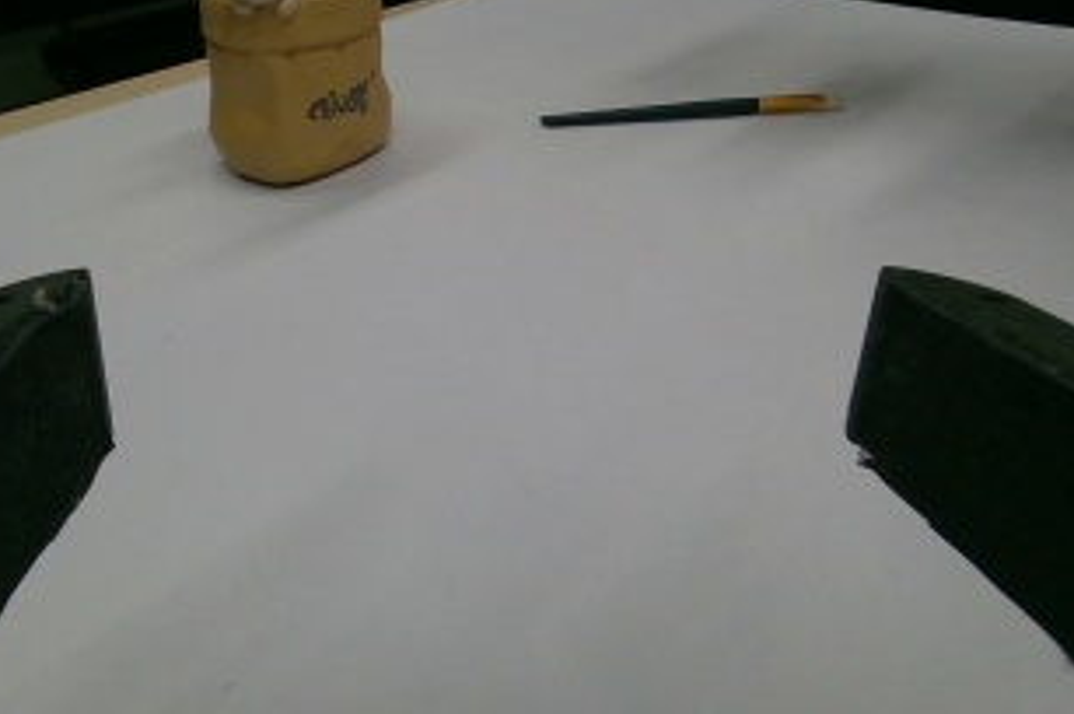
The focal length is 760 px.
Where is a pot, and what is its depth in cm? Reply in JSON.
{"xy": [299, 75], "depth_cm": 31.3}
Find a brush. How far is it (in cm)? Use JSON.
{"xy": [683, 106], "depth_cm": 38.5}
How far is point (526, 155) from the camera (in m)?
0.356
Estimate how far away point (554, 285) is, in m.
0.266
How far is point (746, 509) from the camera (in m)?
0.184
